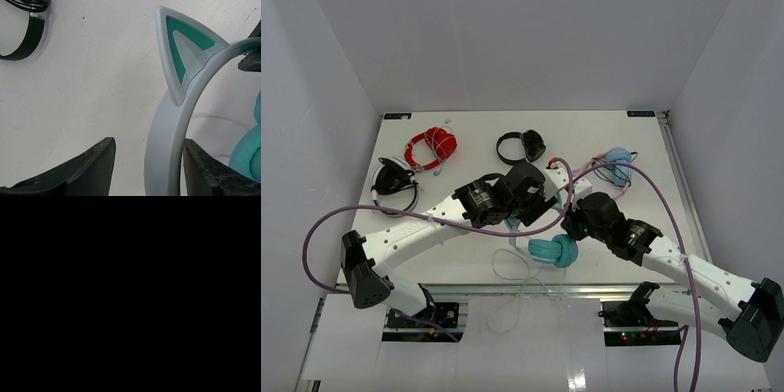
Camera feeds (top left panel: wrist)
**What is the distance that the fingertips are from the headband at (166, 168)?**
roughly 3.0 cm

